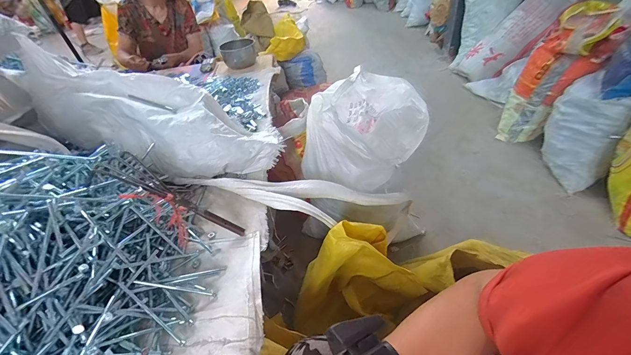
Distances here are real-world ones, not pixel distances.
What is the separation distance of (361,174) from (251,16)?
124.7cm

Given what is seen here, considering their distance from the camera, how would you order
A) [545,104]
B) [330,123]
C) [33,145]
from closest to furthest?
[33,145], [330,123], [545,104]

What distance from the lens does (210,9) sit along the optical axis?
212.2 centimetres

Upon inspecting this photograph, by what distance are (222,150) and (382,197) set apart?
17.98 inches

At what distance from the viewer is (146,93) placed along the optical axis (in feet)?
2.337

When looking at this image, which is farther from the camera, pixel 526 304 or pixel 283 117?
pixel 283 117

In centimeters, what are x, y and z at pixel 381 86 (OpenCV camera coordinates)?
(20.8, -28.6, 91.3)

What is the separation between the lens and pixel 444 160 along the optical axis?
1.352 m

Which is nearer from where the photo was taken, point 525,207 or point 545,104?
point 525,207

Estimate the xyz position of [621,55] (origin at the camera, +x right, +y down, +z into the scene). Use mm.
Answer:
(978, -389, 926)

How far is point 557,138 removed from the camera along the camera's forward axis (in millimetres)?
1114

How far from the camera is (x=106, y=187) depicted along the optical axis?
526 mm

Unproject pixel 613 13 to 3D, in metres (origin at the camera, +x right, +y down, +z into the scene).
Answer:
(1.047, -0.576, 1.018)

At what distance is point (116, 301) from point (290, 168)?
0.758 m

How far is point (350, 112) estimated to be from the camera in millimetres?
954

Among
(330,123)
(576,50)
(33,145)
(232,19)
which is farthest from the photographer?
(232,19)

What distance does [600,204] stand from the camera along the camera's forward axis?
3.346 feet

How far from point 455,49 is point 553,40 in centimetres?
78.5

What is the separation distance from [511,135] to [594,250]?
132.9cm

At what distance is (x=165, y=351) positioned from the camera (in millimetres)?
442

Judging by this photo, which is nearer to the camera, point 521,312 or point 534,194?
point 521,312

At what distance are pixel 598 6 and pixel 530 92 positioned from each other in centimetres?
34.2

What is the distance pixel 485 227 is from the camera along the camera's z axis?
1.085 meters
